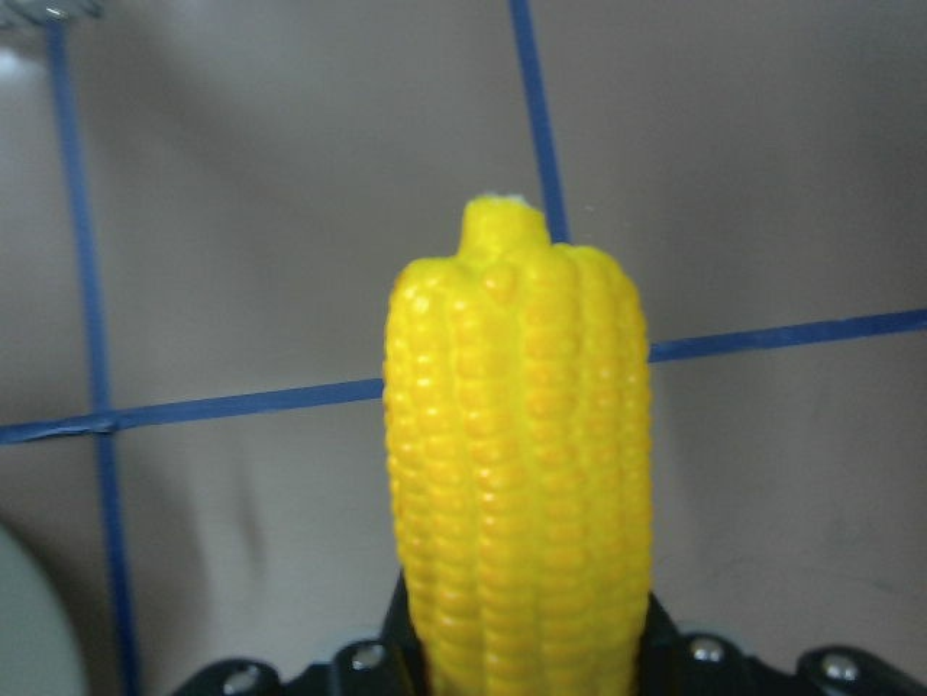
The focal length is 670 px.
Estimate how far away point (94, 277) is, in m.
0.34
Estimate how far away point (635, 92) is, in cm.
33.1
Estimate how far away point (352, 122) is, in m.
0.34
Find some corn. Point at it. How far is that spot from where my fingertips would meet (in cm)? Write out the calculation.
Where the fingertips would meet: pixel (516, 592), depth ~ 16.0 cm
Corn: pixel (516, 398), depth ~ 11.2 cm
Forward = object depth - fingertip depth = 11.2 - 16.0 = -4.8 cm
Right of the fingertips ~ -0.4 cm
Down from the fingertips ~ -5.0 cm
Distance = sqrt(forward**2 + right**2 + down**2) = sqrt((-4.8)**2 + (-0.4)**2 + (-5.0)**2) = 6.9 cm
